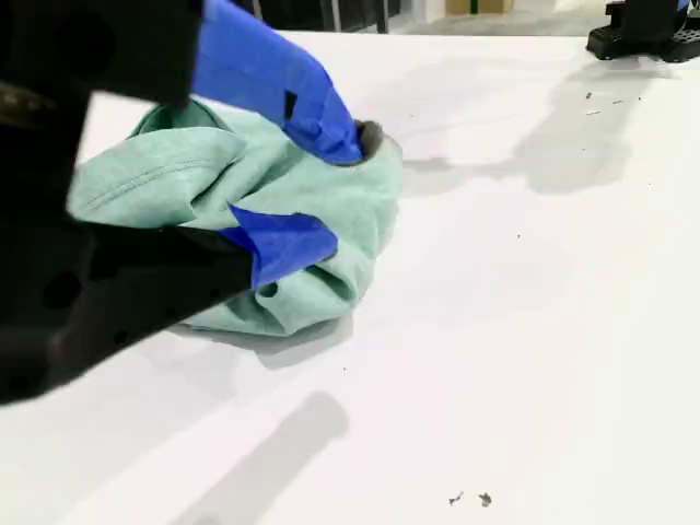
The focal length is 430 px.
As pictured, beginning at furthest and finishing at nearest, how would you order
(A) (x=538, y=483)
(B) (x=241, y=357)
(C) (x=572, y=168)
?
(C) (x=572, y=168)
(B) (x=241, y=357)
(A) (x=538, y=483)

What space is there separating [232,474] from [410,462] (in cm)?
3.6

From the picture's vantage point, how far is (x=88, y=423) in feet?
0.33

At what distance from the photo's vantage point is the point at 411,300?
0.11 meters

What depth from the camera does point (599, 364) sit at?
3.63 inches

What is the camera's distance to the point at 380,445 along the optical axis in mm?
86

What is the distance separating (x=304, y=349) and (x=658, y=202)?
0.374ft

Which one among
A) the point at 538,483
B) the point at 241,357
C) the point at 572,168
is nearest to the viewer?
the point at 538,483

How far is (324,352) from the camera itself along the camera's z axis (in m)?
0.10

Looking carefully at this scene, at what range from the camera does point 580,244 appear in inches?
4.73

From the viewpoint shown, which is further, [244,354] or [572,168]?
[572,168]

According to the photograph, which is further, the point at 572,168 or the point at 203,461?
the point at 572,168

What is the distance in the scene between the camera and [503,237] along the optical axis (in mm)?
127

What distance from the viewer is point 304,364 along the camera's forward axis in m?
0.10

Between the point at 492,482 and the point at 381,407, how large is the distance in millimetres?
26

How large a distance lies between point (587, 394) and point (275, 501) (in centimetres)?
6.6

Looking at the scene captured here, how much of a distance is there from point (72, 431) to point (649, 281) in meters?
0.14

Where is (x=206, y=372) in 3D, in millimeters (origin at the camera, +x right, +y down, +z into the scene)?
(-36, 26, 105)

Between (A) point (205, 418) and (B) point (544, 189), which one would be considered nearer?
(A) point (205, 418)

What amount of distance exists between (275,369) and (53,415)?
55mm

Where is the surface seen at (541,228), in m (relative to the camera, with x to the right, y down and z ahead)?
(0.056, -0.012, 0.128)

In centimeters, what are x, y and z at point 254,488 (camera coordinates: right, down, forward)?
(-1.9, 4.3, 8.3)

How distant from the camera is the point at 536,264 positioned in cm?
11.7
